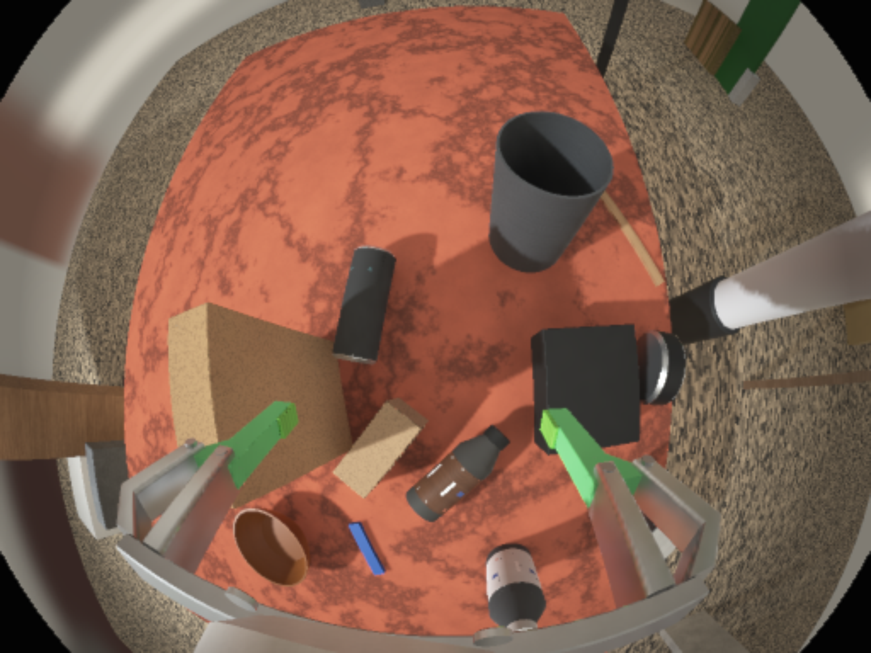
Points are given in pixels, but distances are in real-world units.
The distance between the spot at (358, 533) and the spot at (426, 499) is 12.9 cm.
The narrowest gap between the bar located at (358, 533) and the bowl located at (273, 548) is 6.6 cm.
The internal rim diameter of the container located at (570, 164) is 9.7 cm.
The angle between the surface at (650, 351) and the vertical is 0°.
